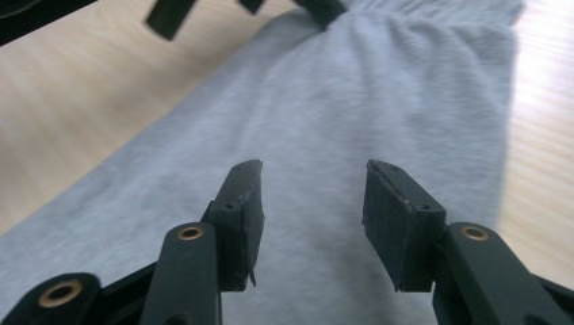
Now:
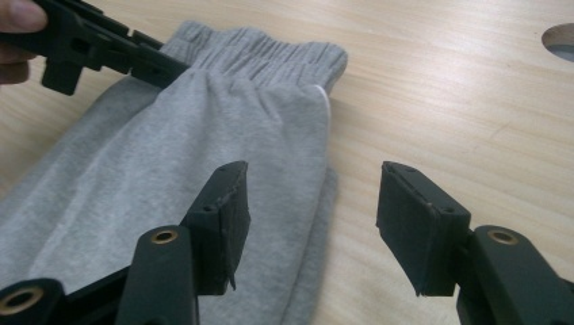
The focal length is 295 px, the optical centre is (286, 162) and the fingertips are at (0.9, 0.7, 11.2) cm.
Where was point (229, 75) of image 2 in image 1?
[402, 15]
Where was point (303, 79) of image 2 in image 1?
[486, 21]
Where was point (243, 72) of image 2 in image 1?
[416, 14]
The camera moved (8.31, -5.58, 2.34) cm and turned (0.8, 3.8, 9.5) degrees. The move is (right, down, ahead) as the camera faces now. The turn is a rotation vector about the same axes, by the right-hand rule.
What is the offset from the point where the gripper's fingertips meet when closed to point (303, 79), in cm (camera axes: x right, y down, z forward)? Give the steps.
Match in image 1: (486, 21)
Lens distortion: small
With the camera's turn undone = (486, 21) rotated by (-0.8, -3.8, -9.5) degrees = (433, 3)
Shift in x = 433 - 303 = 130 px
Pixels from centre = 433 - 286 = 147 px
Depth = (focal length · move right - pixels from centre · move ahead) / shift = (295 · 8.31 - 147 · 2.34) / 130 = (2451.45 - 343.98) / 130 = 2107.47 / 130 = 16.2 cm
Right of the camera = (x - centre x) · depth / focal length = (303 - 286) · 16.2 / 295 = 0.9 cm
Down from the camera = (y - centre y) · depth / focal length = (79 - 162) · 16.2 / 295 = -4.6 cm
Offset = (right, down, depth) - fingertips = (0.9, -4.6, 16.2) - (0.9, 0.7, 11.2) = (0.0, -5.3, 5.0) cm
Between the fingers? no
